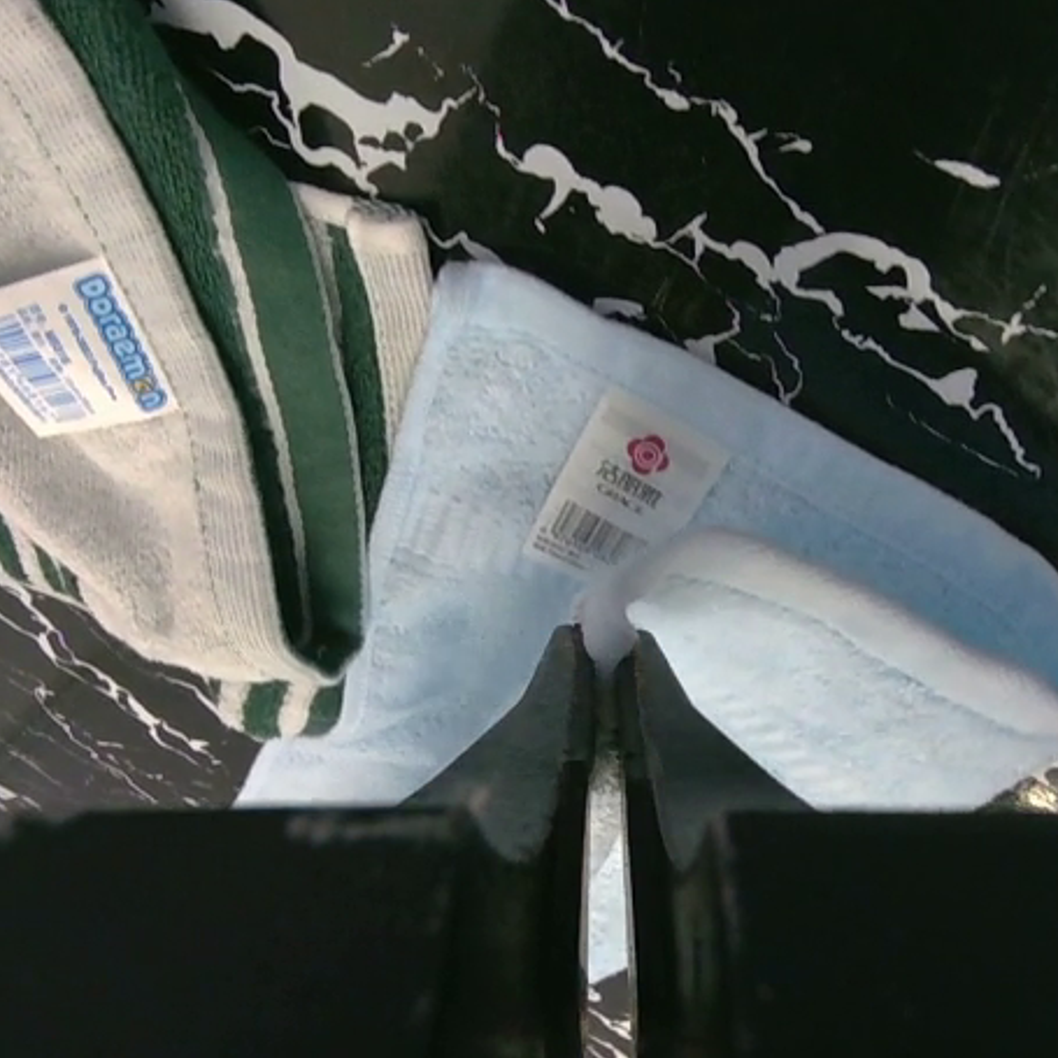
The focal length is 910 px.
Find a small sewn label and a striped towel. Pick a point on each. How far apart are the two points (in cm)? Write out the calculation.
Small sewn label: pixel (59, 342), depth: about 19.1 cm
Striped towel: pixel (38, 140), depth: about 17.3 cm
Difference in the image plane: about 3.6 cm
Depth difference = 19.1 - 17.3 = 1.8 cm
Straight-line distance = sqrt(difference in the image plane^2 + depth difference^2) = sqrt(3.6^2 + 1.8^2) = 4.0 cm
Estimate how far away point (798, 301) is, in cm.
17.0
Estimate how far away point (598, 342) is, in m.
0.187
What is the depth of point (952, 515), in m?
0.185
